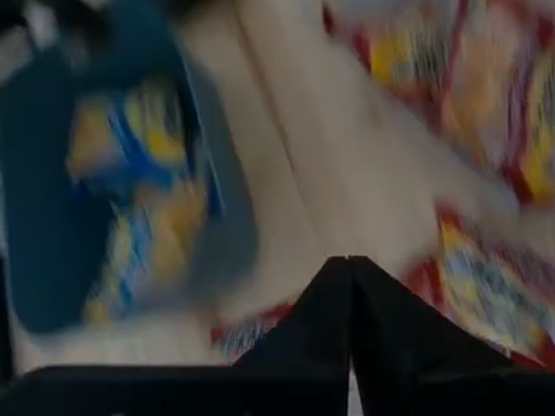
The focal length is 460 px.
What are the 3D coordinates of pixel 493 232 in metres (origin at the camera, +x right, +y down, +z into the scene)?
(0.164, 0.019, 0.331)

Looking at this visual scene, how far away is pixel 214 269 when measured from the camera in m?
0.375

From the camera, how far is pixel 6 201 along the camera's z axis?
410mm

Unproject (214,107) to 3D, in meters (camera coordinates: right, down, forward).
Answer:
(-0.060, -0.096, 0.442)

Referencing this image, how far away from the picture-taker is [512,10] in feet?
0.977

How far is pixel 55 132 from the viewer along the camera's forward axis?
482 millimetres

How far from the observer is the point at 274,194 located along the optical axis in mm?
424

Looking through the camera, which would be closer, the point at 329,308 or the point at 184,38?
the point at 329,308

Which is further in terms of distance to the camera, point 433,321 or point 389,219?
point 389,219

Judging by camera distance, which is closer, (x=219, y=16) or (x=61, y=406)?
(x=61, y=406)

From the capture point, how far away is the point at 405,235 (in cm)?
36.1

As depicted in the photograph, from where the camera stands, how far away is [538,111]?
288mm

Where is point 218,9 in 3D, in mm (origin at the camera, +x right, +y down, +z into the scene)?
(-63, -217, 499)

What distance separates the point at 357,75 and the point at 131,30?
0.209 metres

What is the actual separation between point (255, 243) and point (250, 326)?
0.074 meters

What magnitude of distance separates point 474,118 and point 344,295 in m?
0.252

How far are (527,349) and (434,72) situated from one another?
0.184 metres

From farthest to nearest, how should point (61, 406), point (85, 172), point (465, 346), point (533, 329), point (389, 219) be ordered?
1. point (85, 172)
2. point (389, 219)
3. point (533, 329)
4. point (465, 346)
5. point (61, 406)

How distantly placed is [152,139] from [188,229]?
4.09 inches

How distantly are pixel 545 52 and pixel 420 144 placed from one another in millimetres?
113

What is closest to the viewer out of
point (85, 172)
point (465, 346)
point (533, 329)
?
point (465, 346)

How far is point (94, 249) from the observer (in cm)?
45.2

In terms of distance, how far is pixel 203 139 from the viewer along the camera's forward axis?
402mm
